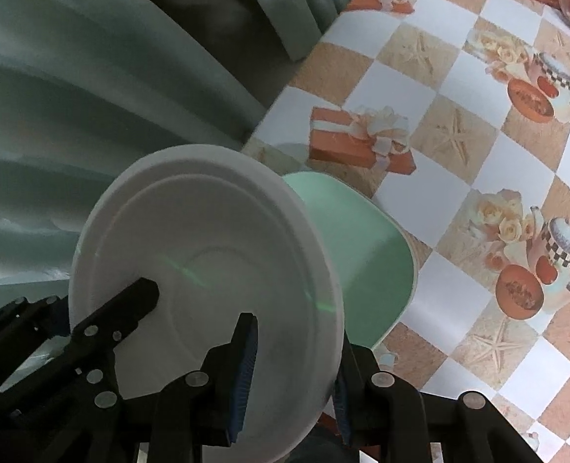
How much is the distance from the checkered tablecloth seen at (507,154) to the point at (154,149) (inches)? Roughly 23.9 inches in a straight line.
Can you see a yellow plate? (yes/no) No
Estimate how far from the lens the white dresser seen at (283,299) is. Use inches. I can't spot any white dresser.
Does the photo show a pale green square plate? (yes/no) Yes
